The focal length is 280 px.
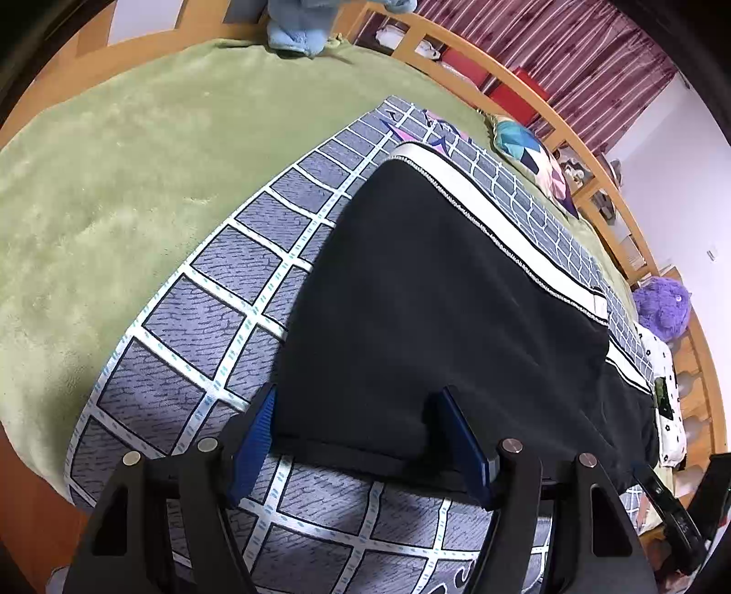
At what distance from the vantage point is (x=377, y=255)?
0.479ft

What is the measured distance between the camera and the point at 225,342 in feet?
0.343

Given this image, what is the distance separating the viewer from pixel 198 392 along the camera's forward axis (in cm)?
9.1

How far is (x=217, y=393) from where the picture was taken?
0.310 feet

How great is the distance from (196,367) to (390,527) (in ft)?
0.352

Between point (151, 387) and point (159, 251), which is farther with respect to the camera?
point (159, 251)

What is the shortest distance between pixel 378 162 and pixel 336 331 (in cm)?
20.2

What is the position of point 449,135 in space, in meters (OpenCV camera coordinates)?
(0.138, -0.286, 0.359)

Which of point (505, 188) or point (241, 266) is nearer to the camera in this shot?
point (241, 266)

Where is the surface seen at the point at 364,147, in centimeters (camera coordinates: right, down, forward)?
(0.3, -16.8, 24.3)

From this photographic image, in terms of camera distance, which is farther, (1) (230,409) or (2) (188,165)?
(2) (188,165)

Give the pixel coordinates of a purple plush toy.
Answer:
(662, 306)

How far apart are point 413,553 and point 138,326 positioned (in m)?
0.158

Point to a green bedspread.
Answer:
[91,174]

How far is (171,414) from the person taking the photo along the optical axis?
0.082 m

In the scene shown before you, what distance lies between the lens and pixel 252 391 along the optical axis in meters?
0.102

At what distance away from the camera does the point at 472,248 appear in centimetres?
18.7

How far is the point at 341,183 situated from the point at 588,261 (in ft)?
2.286

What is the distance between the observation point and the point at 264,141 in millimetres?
185

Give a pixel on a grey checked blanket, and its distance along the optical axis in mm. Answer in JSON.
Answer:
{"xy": [192, 320], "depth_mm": 101}
